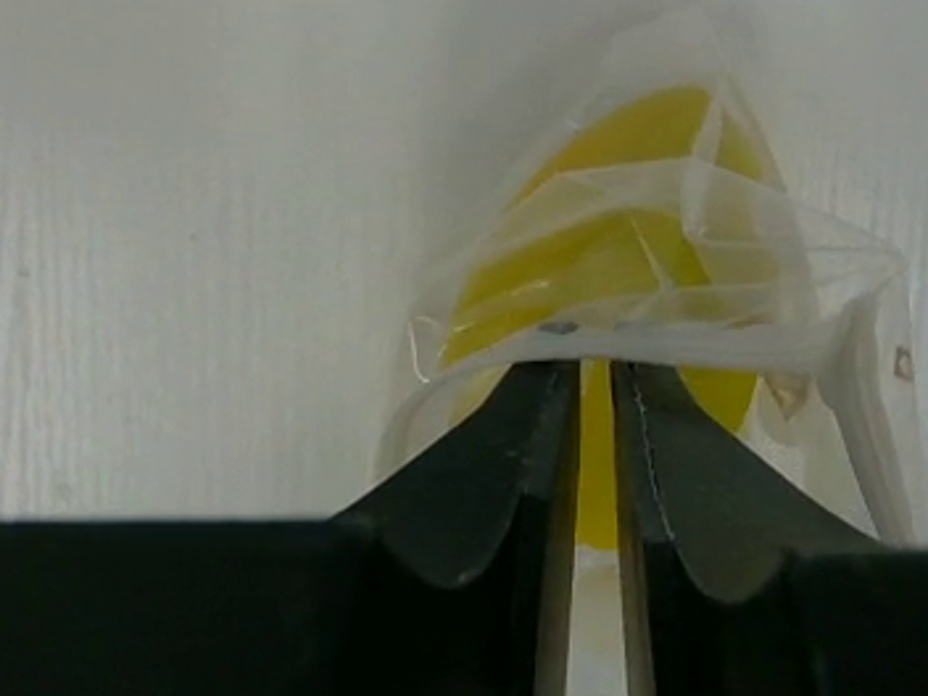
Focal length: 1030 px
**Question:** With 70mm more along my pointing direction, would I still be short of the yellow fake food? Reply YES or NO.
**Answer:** NO.

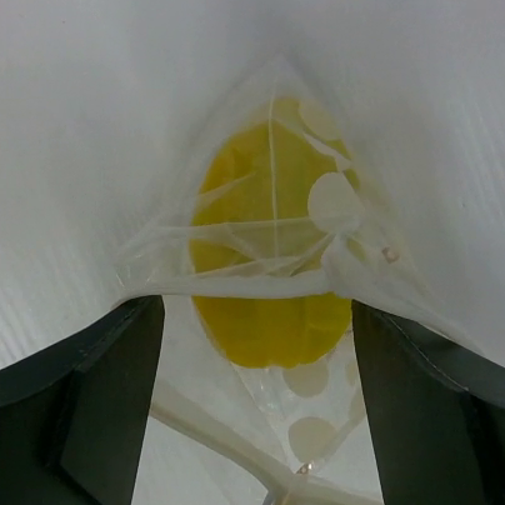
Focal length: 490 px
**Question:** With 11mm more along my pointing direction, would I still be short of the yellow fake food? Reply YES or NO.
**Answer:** YES.

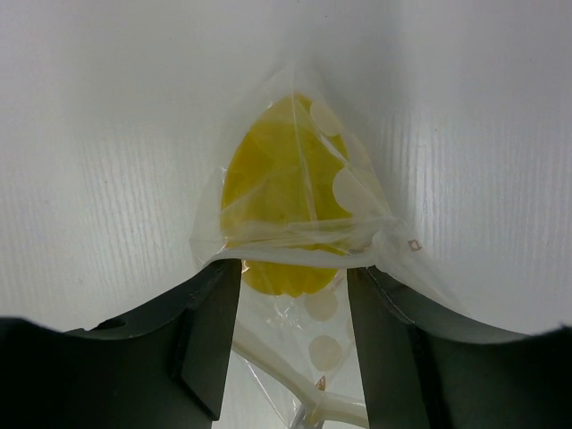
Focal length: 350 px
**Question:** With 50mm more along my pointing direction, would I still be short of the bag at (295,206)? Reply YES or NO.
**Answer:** NO.

